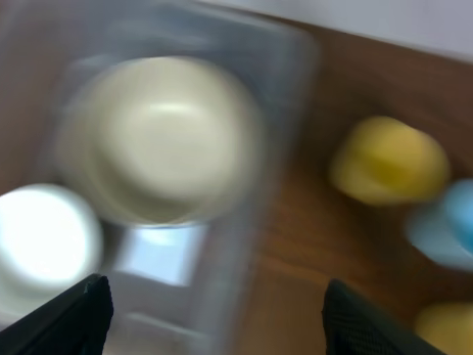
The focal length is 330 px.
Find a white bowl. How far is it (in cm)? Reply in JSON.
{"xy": [159, 151], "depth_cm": 38.5}
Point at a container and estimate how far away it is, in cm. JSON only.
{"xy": [44, 42], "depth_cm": 44.0}
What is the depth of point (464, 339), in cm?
32.6
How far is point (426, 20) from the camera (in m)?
0.432
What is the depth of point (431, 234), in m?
0.340
